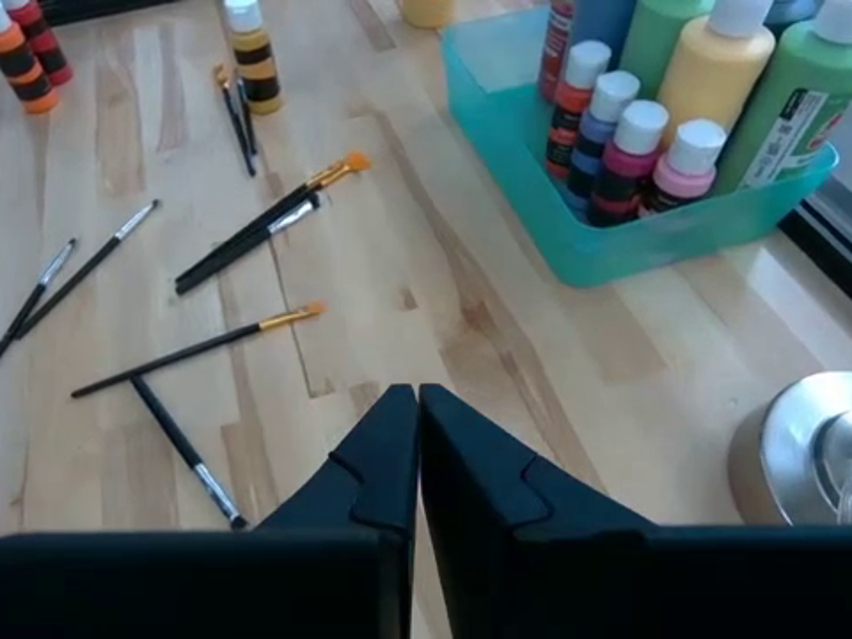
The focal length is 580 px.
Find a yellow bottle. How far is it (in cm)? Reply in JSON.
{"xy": [725, 45], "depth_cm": 31.6}
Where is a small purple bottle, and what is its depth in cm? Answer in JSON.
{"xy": [618, 86], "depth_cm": 36.2}
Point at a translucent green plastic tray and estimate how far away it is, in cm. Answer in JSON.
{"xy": [492, 47], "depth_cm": 49.2}
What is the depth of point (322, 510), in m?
0.061
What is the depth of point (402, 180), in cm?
46.9
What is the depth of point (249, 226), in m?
0.444
